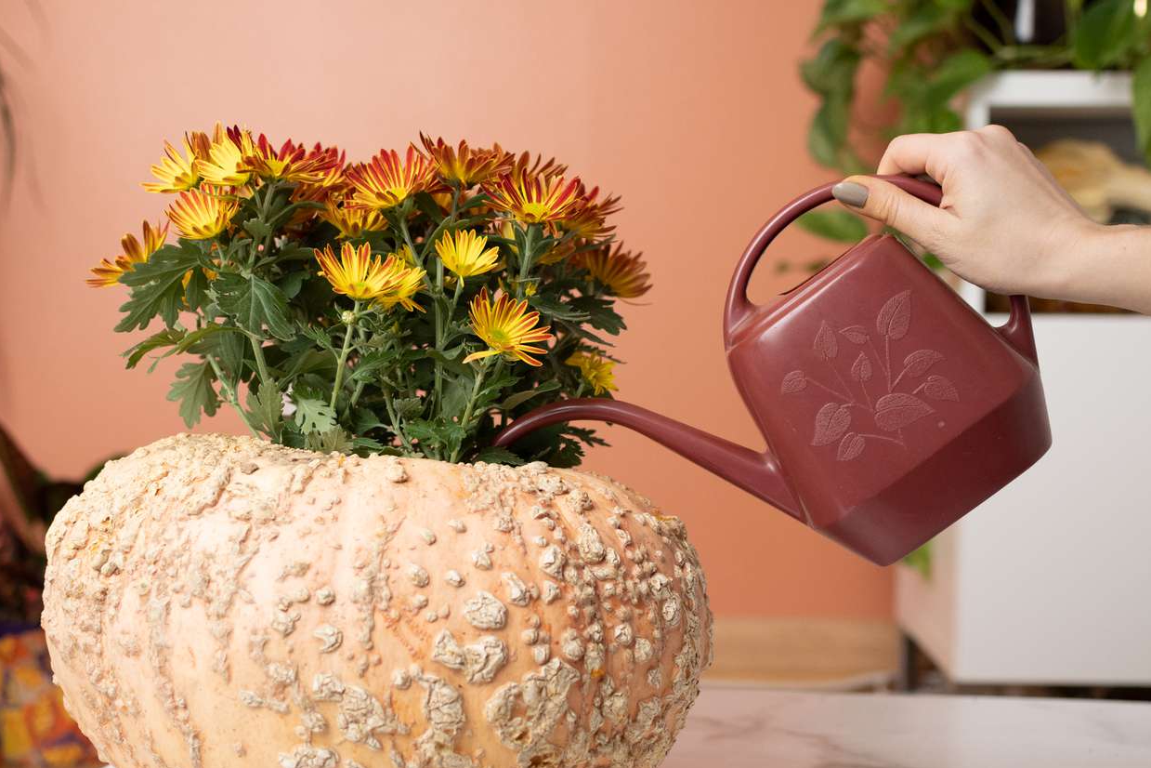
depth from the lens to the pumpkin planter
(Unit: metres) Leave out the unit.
0.876

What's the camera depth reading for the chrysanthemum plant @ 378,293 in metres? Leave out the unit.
0.905

